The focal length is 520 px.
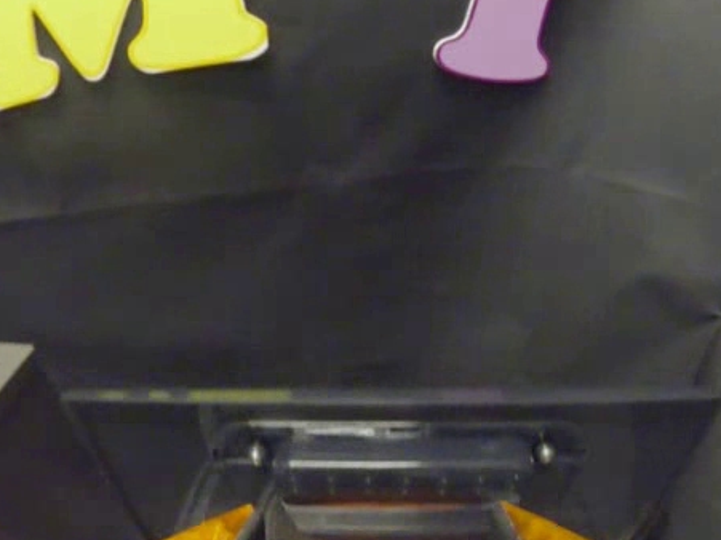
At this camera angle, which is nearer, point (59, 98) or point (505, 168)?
point (59, 98)

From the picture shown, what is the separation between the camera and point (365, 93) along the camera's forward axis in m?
0.56

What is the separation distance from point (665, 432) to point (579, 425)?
0.06m

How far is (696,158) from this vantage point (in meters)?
0.51

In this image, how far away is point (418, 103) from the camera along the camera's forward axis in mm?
578

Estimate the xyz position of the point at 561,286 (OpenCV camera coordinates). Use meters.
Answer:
(0.282, 0.023, 0.685)

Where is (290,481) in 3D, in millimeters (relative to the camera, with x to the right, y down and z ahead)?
(-35, 115, 225)

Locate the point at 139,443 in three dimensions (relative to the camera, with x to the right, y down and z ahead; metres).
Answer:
(-0.127, 0.109, 0.258)

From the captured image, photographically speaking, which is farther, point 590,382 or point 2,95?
point 590,382

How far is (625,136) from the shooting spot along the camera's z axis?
0.56 metres

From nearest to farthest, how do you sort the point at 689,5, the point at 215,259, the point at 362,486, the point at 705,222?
the point at 362,486
the point at 689,5
the point at 705,222
the point at 215,259

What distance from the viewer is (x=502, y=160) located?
62.6cm

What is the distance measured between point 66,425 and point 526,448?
308 millimetres

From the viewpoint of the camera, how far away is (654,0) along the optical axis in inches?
17.71

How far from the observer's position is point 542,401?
0.747ft

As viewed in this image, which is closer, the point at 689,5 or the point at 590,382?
the point at 689,5

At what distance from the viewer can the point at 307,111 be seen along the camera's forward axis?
1.870 feet

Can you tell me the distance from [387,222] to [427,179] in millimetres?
83

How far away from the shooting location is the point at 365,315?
75.2 centimetres

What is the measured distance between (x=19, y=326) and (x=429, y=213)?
671 millimetres

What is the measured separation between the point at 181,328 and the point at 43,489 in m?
0.47

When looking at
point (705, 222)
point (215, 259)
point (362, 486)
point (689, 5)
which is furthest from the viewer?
point (215, 259)

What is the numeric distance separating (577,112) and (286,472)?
0.58 meters
